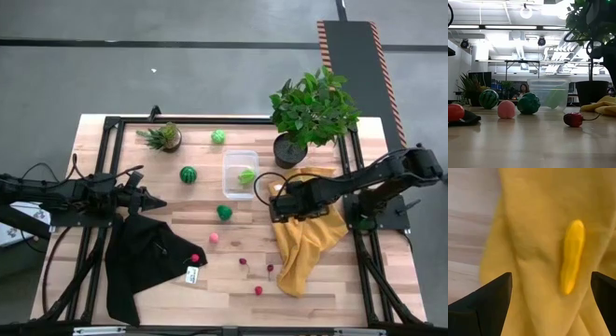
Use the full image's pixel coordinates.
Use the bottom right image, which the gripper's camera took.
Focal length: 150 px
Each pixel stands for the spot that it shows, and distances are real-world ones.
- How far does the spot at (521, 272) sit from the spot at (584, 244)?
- Estimated: 6.1 cm.
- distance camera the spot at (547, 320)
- Looks like 14.3 cm.
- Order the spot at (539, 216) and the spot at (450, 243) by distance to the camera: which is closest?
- The spot at (539, 216) is nearer.
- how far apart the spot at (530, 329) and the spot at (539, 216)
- 11.7 cm
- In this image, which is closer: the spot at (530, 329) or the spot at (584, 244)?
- The spot at (584, 244), by the look of it.
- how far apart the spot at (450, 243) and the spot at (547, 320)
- It comes to 12.4 cm.
